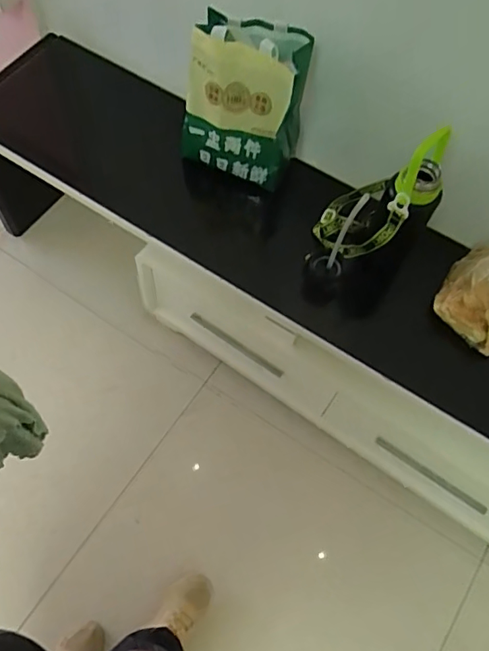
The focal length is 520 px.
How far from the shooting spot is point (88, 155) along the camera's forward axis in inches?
53.51

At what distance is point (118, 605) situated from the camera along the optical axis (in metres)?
1.16

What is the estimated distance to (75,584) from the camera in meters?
1.19

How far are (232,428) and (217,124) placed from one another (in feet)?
2.56

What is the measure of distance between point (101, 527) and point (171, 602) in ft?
0.85

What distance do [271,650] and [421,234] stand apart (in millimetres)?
1080

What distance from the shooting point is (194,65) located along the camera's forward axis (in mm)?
1071

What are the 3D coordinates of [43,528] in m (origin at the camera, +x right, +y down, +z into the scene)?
(-0.514, 0.518, 1.254)

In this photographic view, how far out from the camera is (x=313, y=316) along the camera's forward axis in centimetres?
131.6

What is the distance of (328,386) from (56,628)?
2.792 ft

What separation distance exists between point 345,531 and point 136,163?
3.678 ft

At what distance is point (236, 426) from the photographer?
57.21 inches

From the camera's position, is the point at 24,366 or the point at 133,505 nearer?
the point at 133,505

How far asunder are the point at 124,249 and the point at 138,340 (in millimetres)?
282

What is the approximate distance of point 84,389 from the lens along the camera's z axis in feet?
4.89

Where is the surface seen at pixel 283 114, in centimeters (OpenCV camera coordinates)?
(7.3, -40.3, 105.6)

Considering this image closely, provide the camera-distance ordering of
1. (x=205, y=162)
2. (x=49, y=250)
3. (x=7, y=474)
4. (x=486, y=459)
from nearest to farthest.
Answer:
1. (x=486, y=459)
2. (x=205, y=162)
3. (x=7, y=474)
4. (x=49, y=250)

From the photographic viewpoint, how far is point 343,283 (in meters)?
1.26

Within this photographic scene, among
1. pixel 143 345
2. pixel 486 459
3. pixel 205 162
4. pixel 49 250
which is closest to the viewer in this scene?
pixel 486 459

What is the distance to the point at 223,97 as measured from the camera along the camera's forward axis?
1067 millimetres

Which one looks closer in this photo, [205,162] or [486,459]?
[486,459]

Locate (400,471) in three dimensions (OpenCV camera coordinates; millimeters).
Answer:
(397, 376, 1326)
